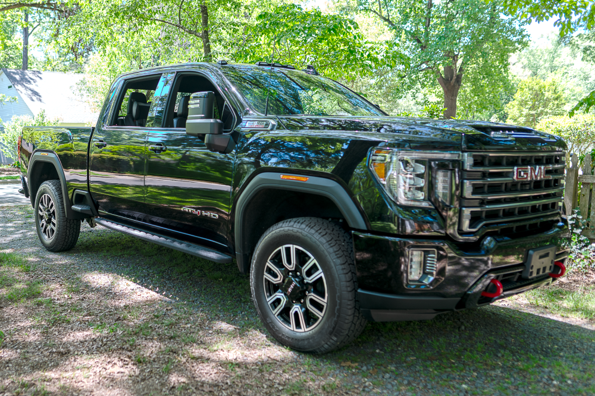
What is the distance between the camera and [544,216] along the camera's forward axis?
3.20 m

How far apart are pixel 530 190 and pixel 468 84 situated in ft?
89.6

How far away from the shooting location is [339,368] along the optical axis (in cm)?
301

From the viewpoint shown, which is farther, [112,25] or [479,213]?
[112,25]

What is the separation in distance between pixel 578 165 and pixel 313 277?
4690 mm

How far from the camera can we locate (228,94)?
3.83 metres

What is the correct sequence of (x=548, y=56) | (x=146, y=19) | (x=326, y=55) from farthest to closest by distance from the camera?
(x=548, y=56)
(x=146, y=19)
(x=326, y=55)

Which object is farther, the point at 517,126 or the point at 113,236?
the point at 113,236

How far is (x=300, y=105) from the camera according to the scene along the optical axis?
13.0 feet

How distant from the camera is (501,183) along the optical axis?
283 centimetres

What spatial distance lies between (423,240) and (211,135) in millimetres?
1837

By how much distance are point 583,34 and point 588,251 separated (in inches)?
1146

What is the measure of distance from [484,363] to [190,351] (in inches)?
78.1

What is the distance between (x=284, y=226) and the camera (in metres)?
3.19

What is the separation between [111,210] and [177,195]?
1.35 m

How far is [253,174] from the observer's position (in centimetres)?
334

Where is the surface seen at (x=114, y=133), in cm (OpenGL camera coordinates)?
(-191, 67, -489)

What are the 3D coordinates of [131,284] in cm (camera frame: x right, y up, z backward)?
(-165, -86, -464)

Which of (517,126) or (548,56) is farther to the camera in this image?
(548,56)

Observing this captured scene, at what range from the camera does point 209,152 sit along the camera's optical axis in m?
3.72

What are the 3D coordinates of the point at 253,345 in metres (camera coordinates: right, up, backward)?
(-0.31, -1.05, -3.34)

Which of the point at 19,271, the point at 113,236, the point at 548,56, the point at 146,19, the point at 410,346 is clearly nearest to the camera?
the point at 410,346

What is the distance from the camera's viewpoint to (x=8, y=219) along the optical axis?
8336 mm
